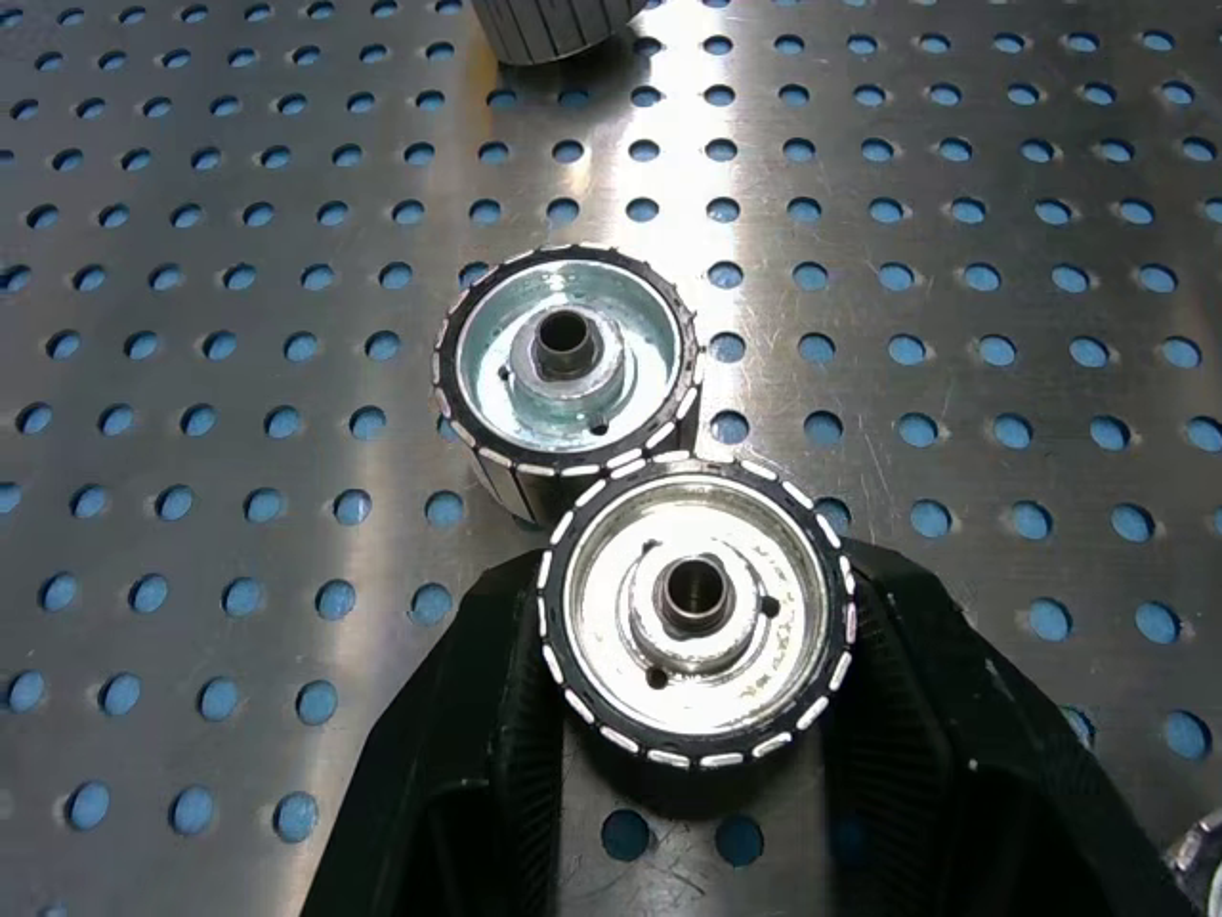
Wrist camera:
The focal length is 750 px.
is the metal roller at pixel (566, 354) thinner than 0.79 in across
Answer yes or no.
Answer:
no
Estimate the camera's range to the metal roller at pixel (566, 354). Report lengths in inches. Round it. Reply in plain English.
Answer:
The photo places the metal roller at pixel (566, 354) at a depth of 4 in.
